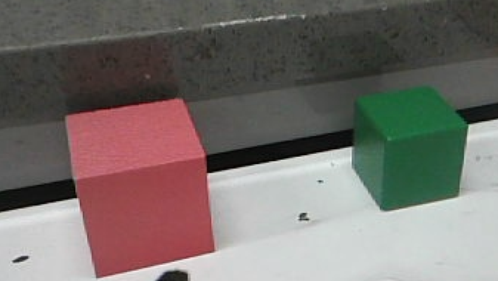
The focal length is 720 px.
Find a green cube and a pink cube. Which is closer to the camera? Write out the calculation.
Green cube: pixel (408, 132), depth ~ 38.5 cm
Pink cube: pixel (139, 156), depth ~ 34.0 cm
Depths: 34.0 < 38.5
Closer to the camera: pink cube
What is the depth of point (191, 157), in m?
0.340
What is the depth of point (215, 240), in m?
0.383
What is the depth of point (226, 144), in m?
0.435
